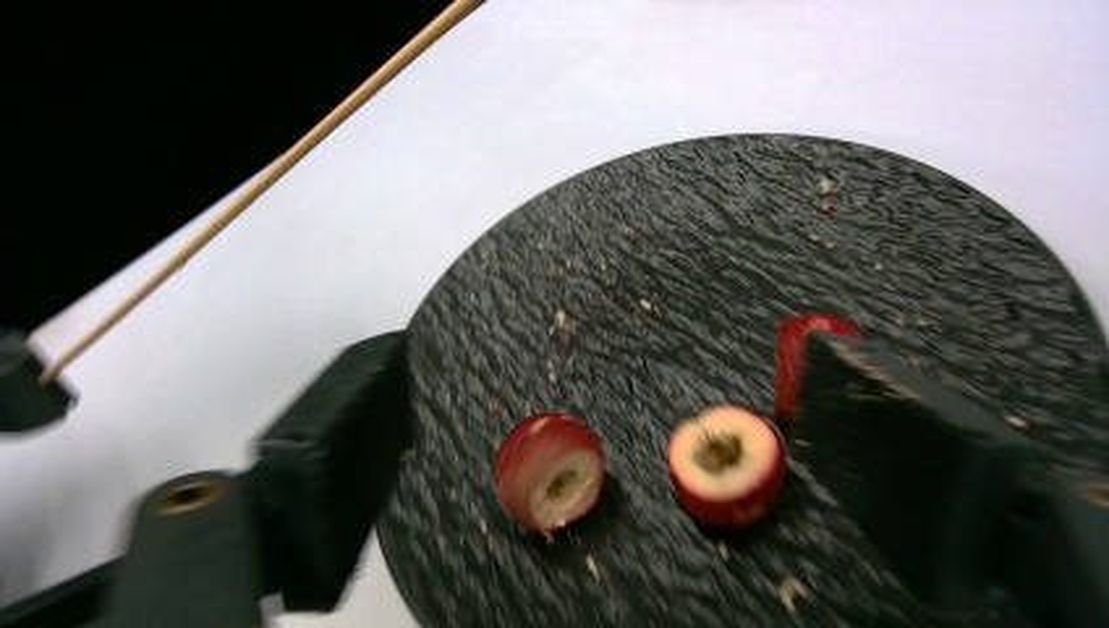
width of the red fruit at (547, 467)	0.030 meters
the red fruit at (547, 467) depth estimate	0.149 meters
camera range to the black plate at (683, 244)	0.216 meters
the red fruit at (547, 467) to the black plate at (683, 244) dist	0.107 meters
